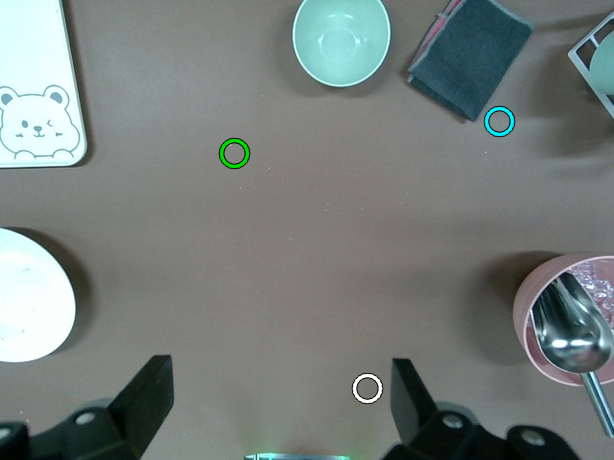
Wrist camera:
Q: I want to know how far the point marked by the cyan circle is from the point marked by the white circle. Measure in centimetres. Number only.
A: 47.2
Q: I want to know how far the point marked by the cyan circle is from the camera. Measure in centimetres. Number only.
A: 52.9
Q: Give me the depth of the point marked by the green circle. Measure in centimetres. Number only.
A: 54.3
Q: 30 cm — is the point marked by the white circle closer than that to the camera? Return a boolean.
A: False
